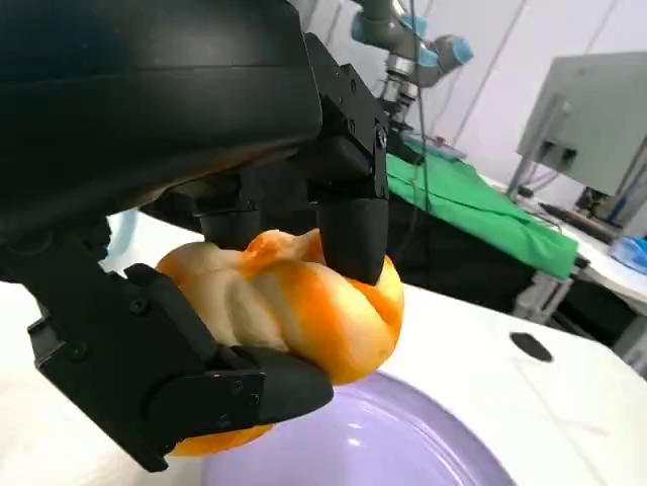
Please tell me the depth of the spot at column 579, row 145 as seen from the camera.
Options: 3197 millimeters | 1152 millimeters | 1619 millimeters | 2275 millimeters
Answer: 1152 millimeters
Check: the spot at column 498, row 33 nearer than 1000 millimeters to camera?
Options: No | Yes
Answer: No
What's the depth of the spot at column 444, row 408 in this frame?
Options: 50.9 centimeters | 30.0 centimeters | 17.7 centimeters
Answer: 30.0 centimeters
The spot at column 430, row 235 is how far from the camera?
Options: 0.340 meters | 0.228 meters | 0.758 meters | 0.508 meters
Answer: 0.758 meters
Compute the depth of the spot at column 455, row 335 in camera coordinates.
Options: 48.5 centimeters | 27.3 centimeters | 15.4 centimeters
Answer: 48.5 centimeters
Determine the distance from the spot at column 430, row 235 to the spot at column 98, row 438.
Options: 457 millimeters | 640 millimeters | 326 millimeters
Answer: 640 millimeters
